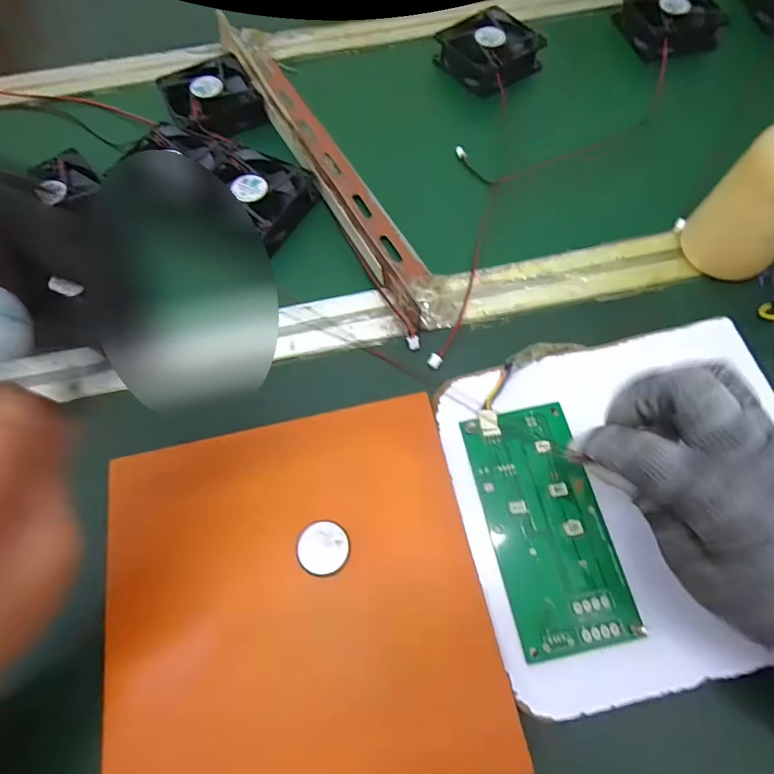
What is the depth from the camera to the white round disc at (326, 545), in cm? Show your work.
Edges: (323, 520), (323, 577)
Actual span parallel to the image plane ≈ 3.2 cm
Span in the image = 577 - 520 = 57 px
Focal length ≈ 470 px
Depth = focal length × actual span / span in the image = 470 × 3.2 / 57 = 26.4 cm
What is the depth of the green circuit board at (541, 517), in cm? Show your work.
Edges: (518, 409), (589, 651)
Actual span parallel to the image plane ≈ 14.4 cm
Span in the image = √((589 - 518)² + (651 - 409)²) = 252 px
Depth = focal length × actual span / span in the image = 470 × 14.4 / 252 = 26.9 cm
